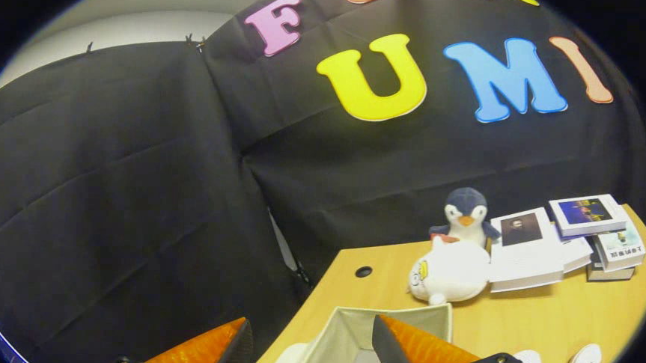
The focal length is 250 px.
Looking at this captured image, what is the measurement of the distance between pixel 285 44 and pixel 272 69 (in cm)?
14.0

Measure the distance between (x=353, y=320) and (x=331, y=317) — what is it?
48 mm

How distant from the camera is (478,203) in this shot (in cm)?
48.6

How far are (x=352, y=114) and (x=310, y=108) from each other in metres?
0.165

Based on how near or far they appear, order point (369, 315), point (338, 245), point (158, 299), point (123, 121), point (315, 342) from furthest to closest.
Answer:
point (338, 245) > point (123, 121) > point (158, 299) > point (369, 315) > point (315, 342)

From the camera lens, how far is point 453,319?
0.375 m

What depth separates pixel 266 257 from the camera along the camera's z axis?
97.3 centimetres

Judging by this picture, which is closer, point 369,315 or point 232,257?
point 369,315

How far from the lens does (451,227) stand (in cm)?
55.2

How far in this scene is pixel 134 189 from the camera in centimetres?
63.5

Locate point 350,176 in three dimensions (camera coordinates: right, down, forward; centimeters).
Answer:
(10.1, -2.4, 89.7)

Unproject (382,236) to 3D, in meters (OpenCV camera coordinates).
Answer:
(0.232, 0.236, 0.899)

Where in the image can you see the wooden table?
[522, 321]

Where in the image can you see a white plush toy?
(450, 272)

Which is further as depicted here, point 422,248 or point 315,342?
point 422,248

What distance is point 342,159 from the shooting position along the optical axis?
895 millimetres

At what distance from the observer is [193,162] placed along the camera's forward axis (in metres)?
0.848

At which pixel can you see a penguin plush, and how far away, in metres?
(468, 216), 0.489 metres

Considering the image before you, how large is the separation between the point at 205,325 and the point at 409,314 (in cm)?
74.4

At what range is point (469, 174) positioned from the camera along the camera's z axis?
69.2 centimetres
